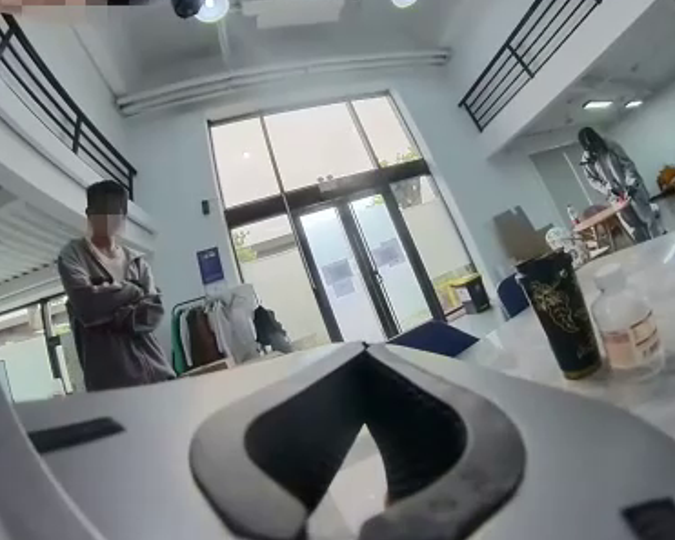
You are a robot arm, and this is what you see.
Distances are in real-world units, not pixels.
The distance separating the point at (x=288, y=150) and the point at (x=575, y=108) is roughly 5.43 m.
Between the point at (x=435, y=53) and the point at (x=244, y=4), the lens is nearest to the point at (x=244, y=4).
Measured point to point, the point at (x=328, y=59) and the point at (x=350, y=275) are 3.79 m apart.
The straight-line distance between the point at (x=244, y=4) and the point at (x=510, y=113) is 4.62 m.
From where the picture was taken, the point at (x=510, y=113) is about 3.59 m away.
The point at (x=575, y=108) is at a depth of 3.38 m.
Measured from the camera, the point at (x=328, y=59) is 3.97 m away.
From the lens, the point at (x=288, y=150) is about 4.36 m away.
